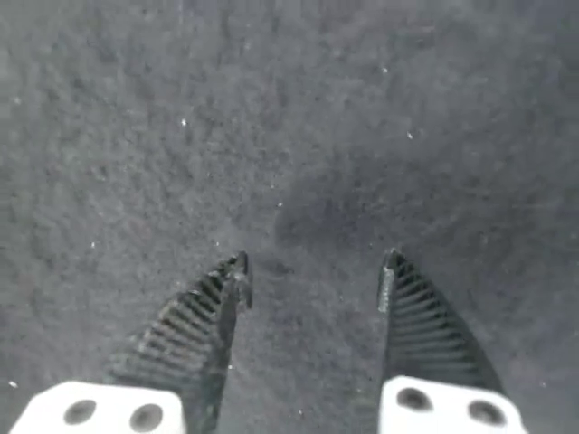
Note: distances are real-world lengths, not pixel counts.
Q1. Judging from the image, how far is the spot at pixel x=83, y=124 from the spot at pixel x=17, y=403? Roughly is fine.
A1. About 12 centimetres.

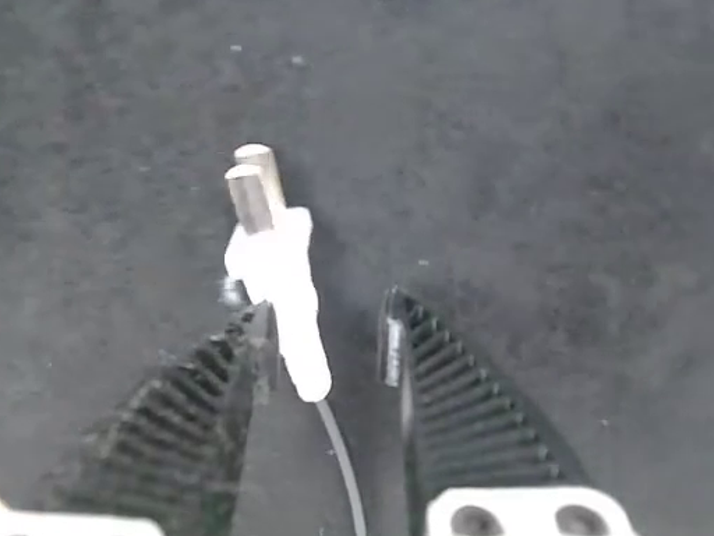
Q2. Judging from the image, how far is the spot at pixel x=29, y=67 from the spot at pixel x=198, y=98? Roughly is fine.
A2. About 3 centimetres.

